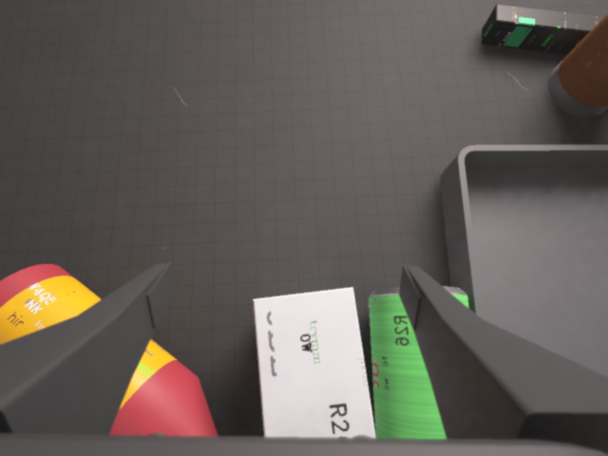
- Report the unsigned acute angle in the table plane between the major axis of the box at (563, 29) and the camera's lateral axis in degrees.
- 9°
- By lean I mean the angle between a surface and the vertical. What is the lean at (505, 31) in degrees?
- 0°
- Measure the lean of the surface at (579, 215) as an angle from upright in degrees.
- 90°
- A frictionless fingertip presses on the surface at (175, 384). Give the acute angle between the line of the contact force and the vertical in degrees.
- 59°
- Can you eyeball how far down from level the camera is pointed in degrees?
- 75°
